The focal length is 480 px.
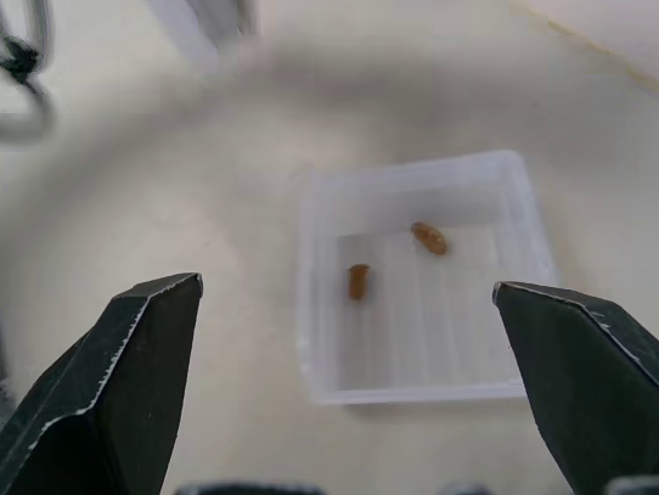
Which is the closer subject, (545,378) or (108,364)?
(108,364)

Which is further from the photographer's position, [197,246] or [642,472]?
[197,246]

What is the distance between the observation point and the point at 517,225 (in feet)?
0.828

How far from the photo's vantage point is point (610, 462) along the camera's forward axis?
71mm

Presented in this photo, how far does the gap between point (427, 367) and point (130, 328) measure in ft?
0.580

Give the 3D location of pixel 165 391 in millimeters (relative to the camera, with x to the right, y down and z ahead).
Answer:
(-27, 24, 79)

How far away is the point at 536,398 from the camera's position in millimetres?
90

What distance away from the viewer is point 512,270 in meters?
0.243

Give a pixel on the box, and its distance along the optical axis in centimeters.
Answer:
(411, 353), 22.8 centimeters

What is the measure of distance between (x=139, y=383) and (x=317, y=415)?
0.531ft

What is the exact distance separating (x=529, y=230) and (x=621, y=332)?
187 millimetres

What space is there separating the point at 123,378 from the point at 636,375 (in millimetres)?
69

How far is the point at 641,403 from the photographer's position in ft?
0.212

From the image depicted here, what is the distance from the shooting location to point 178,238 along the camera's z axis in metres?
0.285

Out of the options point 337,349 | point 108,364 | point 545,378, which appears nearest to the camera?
point 108,364

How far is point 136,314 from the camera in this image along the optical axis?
2.77 inches

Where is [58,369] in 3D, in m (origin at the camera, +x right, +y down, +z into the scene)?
(-0.036, 0.016, 0.063)

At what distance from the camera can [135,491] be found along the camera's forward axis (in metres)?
0.065
